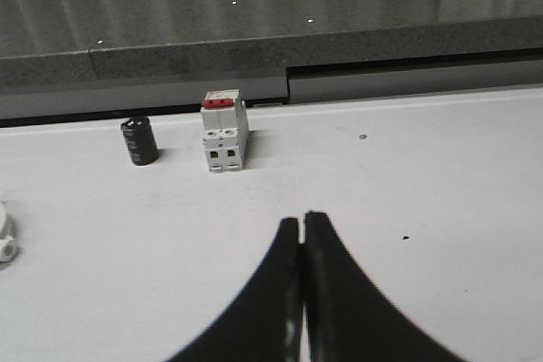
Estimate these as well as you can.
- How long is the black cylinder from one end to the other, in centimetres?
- Roughly 5.2 centimeters.
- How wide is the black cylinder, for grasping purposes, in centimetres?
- Roughly 2.7 centimeters.
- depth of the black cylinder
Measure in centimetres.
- Roughly 49.2 centimeters.
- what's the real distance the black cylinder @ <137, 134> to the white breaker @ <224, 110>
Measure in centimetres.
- Roughly 10.0 centimeters.
